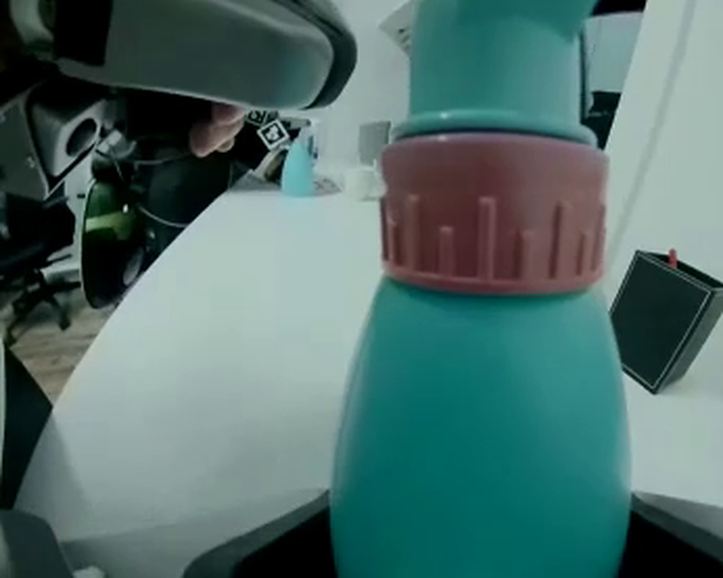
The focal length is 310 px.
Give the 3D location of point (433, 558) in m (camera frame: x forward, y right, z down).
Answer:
(0.043, 0.009, 0.047)

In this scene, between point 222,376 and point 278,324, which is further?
point 278,324

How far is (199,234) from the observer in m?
0.51

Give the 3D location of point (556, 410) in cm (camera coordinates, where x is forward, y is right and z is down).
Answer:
(3.8, 2.8, 1.8)

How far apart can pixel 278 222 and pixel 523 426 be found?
0.61 metres

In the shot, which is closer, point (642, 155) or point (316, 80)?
point (316, 80)

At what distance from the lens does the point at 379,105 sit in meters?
2.29

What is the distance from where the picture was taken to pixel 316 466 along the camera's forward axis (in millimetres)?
164

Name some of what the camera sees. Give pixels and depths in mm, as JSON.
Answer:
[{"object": "bottle", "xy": [477, 483], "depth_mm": 40}]

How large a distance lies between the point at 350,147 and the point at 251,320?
7.755 feet

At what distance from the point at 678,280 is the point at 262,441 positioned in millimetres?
342

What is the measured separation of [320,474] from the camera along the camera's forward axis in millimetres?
160

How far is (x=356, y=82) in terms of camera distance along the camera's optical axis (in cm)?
219.7

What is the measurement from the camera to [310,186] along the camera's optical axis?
858 mm

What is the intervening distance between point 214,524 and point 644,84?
848 millimetres

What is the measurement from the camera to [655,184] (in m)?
0.42

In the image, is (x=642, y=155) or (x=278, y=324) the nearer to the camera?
(x=278, y=324)

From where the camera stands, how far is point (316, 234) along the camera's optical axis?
0.55 metres
